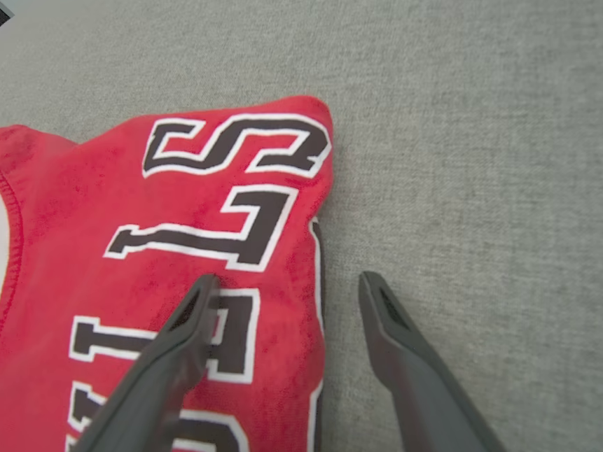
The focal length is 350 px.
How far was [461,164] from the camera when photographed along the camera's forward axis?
0.115m

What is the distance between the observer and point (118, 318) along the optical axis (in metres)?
0.102

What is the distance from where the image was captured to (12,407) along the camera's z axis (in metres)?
0.111

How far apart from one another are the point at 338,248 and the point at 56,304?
0.355 feet

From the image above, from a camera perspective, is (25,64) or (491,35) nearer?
(491,35)

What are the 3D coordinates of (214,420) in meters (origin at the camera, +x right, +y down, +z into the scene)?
(-0.022, 0.050, 0.083)

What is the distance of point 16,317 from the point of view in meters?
0.131

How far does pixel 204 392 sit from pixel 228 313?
0.84 inches

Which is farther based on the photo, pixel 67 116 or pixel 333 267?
pixel 67 116

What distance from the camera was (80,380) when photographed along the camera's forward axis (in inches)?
3.93

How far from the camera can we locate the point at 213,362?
89mm

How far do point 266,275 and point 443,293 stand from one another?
52 millimetres

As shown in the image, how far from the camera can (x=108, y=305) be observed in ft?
0.342

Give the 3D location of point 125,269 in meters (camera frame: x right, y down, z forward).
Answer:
(-0.057, 0.014, 0.108)

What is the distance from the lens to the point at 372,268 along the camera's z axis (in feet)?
0.366

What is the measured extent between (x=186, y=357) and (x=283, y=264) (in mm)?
36

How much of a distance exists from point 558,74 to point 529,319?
0.080m

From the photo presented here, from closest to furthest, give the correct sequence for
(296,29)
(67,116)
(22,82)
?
(296,29) → (67,116) → (22,82)

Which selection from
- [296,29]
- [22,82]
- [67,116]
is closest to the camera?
[296,29]

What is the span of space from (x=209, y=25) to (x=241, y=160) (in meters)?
0.136

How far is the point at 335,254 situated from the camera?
0.118 metres

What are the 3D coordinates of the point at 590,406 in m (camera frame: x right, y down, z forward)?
(0.071, 0.044, 0.082)
